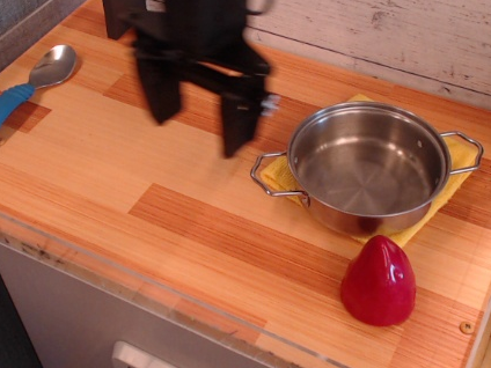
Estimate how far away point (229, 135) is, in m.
0.401
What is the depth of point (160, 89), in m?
0.432
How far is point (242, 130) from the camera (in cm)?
39.7
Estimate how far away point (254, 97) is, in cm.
38.4
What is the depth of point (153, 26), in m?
0.406
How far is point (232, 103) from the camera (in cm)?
38.3
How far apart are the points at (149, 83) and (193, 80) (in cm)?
3.0
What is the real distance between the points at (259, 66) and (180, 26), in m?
0.050
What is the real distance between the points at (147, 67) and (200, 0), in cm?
6.8
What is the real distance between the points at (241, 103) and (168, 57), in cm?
6.1
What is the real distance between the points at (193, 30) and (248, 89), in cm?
4.3
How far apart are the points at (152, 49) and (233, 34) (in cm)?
5.3
